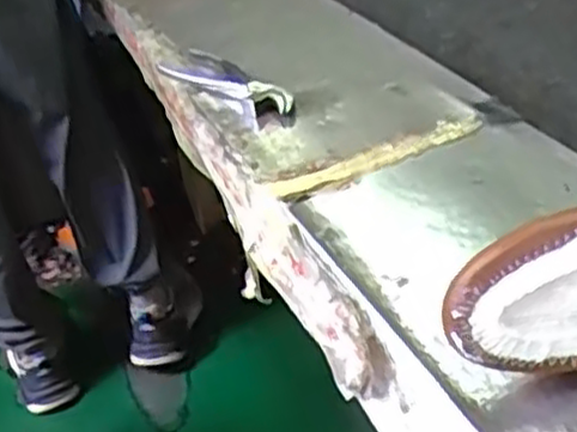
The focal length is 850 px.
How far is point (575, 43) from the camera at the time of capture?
849 millimetres

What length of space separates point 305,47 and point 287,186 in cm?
39.7

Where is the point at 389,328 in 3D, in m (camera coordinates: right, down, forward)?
(0.062, 0.068, 0.519)

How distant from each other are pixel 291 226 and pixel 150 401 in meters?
0.937

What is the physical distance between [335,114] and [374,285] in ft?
0.731

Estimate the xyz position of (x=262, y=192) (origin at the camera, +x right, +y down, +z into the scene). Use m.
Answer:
(-0.020, -0.019, 0.673)

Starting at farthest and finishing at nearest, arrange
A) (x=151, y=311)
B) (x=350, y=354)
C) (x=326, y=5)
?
1. (x=151, y=311)
2. (x=326, y=5)
3. (x=350, y=354)

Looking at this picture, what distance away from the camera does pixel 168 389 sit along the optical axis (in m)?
1.456

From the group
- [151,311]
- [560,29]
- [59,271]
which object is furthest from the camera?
[59,271]

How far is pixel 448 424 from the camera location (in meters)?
0.452

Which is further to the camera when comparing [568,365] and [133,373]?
[133,373]

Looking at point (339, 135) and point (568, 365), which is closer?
point (568, 365)

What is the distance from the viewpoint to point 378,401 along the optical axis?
50.5 cm

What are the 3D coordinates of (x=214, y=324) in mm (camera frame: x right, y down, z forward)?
(-123, 182, 1415)

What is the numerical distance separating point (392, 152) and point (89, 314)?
878 millimetres

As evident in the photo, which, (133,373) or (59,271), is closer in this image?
(133,373)

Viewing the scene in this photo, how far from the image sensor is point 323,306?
1.866ft

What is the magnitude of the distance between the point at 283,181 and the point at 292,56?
379 mm

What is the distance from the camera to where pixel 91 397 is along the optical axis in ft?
4.703

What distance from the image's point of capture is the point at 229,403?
1336 millimetres

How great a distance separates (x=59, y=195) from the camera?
1.361 m

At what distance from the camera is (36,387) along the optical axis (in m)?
1.427

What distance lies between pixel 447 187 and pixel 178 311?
2.810ft
